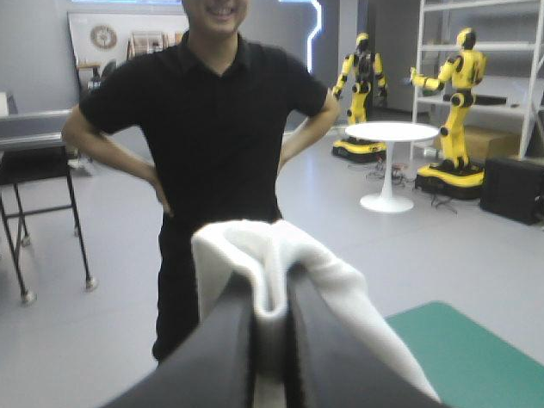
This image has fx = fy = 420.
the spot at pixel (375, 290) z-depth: 2.68 m
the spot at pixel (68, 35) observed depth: 5.32 m
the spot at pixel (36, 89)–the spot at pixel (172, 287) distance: 5.19 m
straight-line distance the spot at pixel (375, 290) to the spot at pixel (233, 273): 2.71 m
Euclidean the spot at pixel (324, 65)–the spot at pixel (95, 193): 3.88 m
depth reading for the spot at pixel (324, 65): 6.54 m
